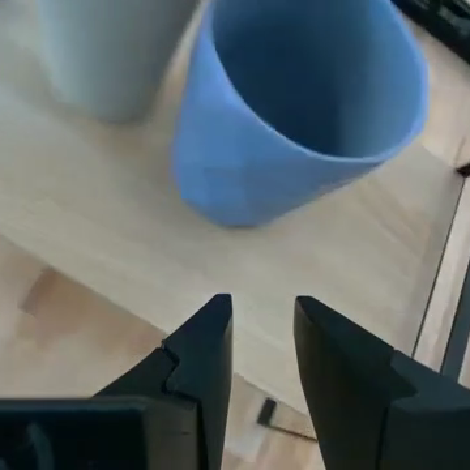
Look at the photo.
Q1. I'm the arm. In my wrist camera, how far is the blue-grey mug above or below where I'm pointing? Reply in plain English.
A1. Viewed through the wrist-mounted camera, the blue-grey mug is displaced vertically from the gripper's boresight by 4.4 cm up.

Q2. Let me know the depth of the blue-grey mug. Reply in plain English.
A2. The z-distance from the camera to the blue-grey mug is 20.7 cm.

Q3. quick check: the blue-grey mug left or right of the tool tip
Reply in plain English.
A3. Compared with the jaws, the blue-grey mug is off to the right.

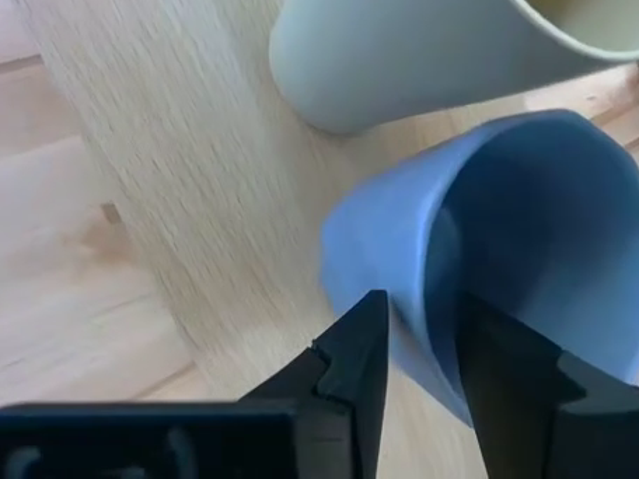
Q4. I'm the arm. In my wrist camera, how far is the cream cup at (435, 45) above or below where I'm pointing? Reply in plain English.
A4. Viewed through the wrist-mounted camera, the cream cup at (435, 45) is displaced vertically from the gripper's boresight by 6.0 cm up.

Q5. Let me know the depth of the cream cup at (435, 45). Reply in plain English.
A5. The z-distance from the camera to the cream cup at (435, 45) is 9.5 cm.

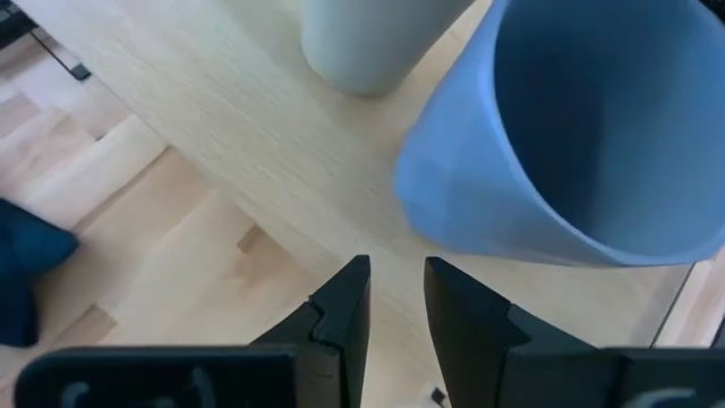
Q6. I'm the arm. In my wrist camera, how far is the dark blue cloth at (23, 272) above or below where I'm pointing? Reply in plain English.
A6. Viewed through the wrist-mounted camera, the dark blue cloth at (23, 272) is displaced vertically from the gripper's boresight by 6.7 cm down.

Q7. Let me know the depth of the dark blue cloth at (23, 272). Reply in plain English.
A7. The z-distance from the camera to the dark blue cloth at (23, 272) is 24.0 cm.

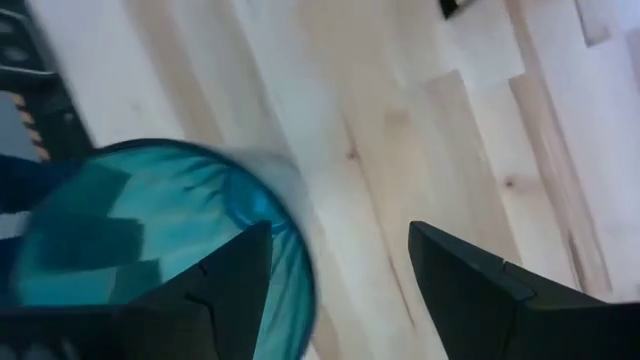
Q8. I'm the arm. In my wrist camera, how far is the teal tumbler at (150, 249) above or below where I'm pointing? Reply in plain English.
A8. Viewed through the wrist-mounted camera, the teal tumbler at (150, 249) is displaced vertically from the gripper's boresight by 8.5 cm down.

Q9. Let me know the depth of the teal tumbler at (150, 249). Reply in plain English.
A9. The z-distance from the camera to the teal tumbler at (150, 249) is 25.4 cm.

